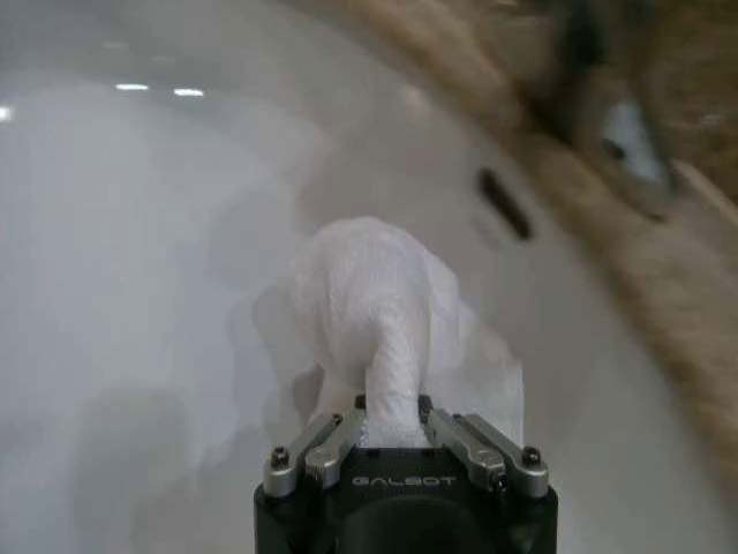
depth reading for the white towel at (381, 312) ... 18.5 centimetres
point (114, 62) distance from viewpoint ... 27.5 centimetres
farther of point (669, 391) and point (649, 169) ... point (649, 169)
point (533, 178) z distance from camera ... 24.0 centimetres
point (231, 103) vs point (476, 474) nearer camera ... point (476, 474)
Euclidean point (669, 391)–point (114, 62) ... 38.9 centimetres
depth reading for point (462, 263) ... 28.8 centimetres
